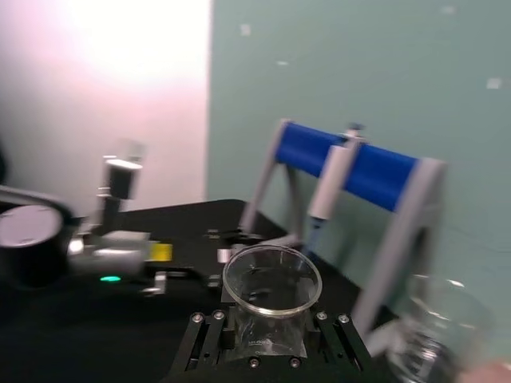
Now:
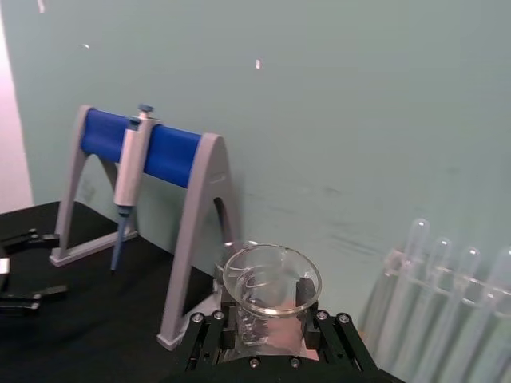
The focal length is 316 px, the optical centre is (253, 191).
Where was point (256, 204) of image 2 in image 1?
[459, 239]
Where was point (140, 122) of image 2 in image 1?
[347, 139]
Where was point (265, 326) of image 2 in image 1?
moved
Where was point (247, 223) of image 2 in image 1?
[441, 256]
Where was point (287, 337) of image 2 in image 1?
moved
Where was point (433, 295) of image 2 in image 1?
out of view
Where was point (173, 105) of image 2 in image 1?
[369, 123]
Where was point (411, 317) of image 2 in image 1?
out of view
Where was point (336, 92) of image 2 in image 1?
out of view
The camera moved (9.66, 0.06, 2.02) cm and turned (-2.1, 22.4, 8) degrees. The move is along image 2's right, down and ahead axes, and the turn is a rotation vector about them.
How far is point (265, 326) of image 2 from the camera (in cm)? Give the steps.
Match in image 1: it moved, so can't triangulate
Depth ≈ 13.9 cm
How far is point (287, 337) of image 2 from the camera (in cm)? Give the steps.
Match in image 1: it moved, so can't triangulate
Depth ≈ 14.0 cm
